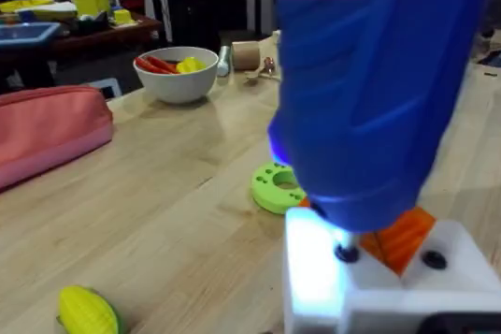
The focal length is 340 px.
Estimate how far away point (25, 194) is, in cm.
43.5
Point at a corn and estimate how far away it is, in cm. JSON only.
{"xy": [88, 311], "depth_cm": 27.5}
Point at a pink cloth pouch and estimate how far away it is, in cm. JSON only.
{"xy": [30, 137], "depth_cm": 45.2}
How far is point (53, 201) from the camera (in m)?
0.424
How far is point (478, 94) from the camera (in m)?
0.689
